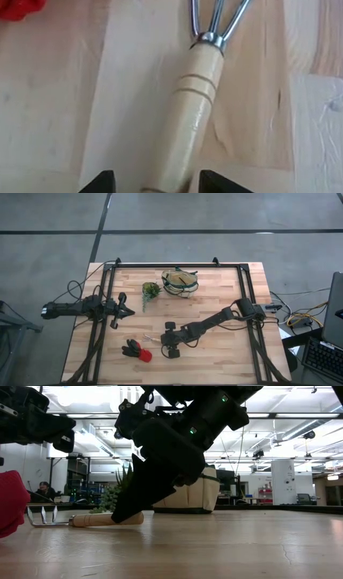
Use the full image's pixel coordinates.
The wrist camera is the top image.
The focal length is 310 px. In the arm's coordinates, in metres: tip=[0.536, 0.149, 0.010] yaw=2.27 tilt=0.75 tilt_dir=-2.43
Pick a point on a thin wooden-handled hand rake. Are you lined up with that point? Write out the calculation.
Thin wooden-handled hand rake: pixel (185, 108)
Spot straight below the gripper: (165, 186)
Error right in the image ≈ 0.009 m
Error up in the image ≈ 0.031 m
Image right, in the arm's axes = (cos(yaw), sin(yaw)) = (cos(2.27), sin(2.27)) = (-0.644, 0.765)
Image up, in the arm's axes = (-sin(yaw), cos(yaw)) = (-0.765, -0.644)
Move = error right · image right + error up · image up = 0.009 · (-0.644, 0.765) + 0.031 · (-0.765, -0.644) = (-0.030, -0.013) m
New position = tip + move = (0.536, 0.149) + (-0.030, -0.013) = (0.506, 0.136) m
Distance to move = √((-0.030)² + (-0.013)²) = 0.033 m
Lined up (within 0.02 m)? 0.033 ≥ 0.02, so no
